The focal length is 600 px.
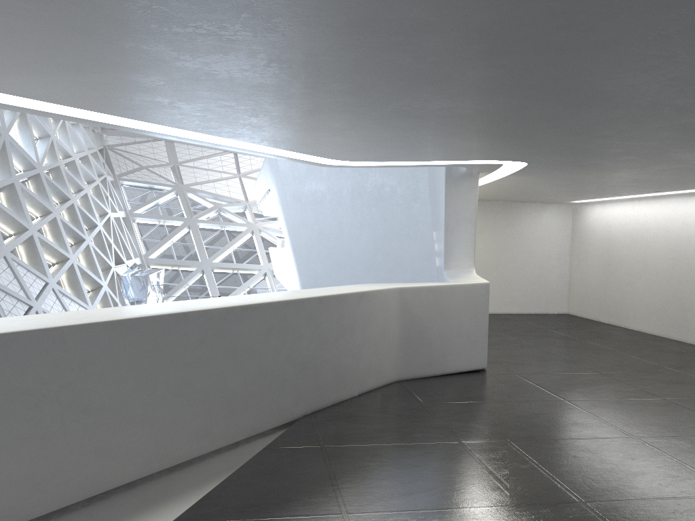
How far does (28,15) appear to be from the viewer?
12.0 feet

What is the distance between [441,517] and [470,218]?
326 inches

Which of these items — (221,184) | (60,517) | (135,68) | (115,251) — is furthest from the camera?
(221,184)

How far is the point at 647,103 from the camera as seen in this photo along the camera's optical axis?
590 centimetres

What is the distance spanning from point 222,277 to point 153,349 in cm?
4374

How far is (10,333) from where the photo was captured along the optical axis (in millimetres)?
5067

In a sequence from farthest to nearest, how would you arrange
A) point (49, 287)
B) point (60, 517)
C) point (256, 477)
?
point (49, 287)
point (256, 477)
point (60, 517)

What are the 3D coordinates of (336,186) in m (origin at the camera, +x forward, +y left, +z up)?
(19.88, 0.37, 2.45)

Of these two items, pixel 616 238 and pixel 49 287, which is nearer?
pixel 616 238

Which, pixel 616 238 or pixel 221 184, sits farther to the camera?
pixel 221 184

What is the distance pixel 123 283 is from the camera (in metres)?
38.5

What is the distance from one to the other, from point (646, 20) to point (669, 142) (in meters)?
4.76

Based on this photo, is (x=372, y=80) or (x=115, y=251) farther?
(x=115, y=251)

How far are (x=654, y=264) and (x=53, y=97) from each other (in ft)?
52.5

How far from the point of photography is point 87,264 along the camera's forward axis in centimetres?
3468

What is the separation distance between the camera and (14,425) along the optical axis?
5123mm

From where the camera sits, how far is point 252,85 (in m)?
5.18

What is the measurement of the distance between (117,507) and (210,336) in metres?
2.00

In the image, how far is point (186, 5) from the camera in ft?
11.4

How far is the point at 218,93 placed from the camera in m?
5.47

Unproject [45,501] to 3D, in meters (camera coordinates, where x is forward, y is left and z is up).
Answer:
(5.38, 2.70, -2.16)

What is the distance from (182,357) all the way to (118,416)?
931mm

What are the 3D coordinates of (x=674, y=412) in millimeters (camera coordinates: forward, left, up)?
(9067, -4923, -2295)
